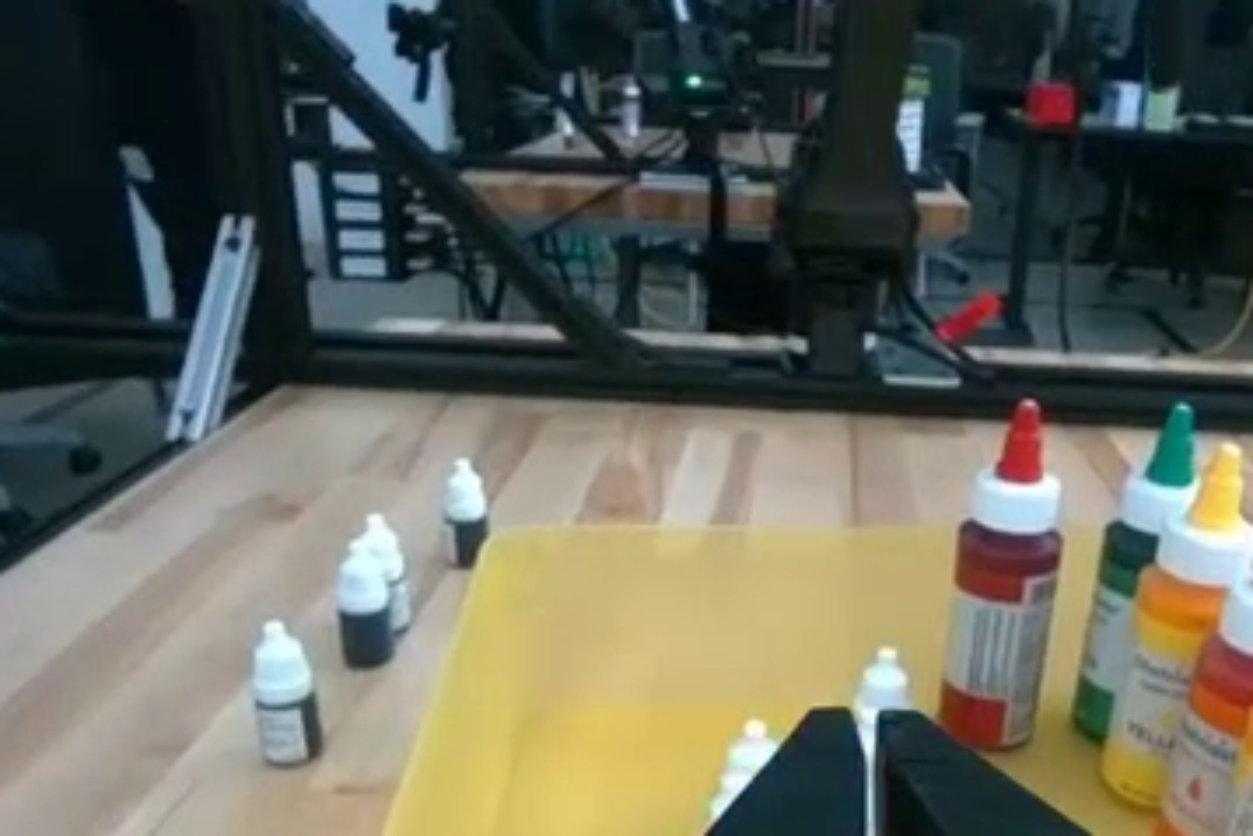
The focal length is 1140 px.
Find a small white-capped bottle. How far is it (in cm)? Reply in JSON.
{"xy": [288, 729], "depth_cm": 37.1}
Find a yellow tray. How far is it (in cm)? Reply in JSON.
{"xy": [649, 634], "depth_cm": 40.8}
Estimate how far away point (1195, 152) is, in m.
4.365
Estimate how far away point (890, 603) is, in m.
0.411
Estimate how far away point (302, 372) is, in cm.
75.3
